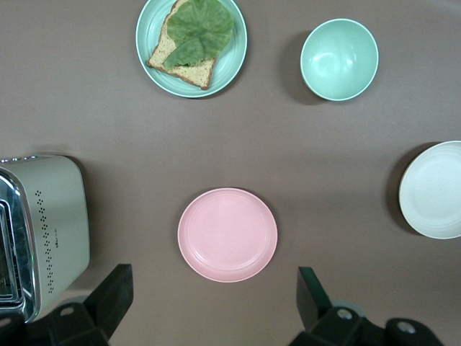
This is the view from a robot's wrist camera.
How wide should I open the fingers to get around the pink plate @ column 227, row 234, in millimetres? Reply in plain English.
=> The pink plate @ column 227, row 234 is roughly 201 millimetres across.
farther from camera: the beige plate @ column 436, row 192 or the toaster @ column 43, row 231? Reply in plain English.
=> Between the beige plate @ column 436, row 192 and the toaster @ column 43, row 231, the greater distance from the camera belongs to the beige plate.
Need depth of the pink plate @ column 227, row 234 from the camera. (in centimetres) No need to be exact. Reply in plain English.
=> In camera coordinates, the pink plate @ column 227, row 234 has a depth of 57 centimetres.
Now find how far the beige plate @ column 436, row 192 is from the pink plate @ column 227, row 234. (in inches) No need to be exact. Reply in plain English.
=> The estimated distance from the beige plate @ column 436, row 192 to the pink plate @ column 227, row 234 is 17 inches.
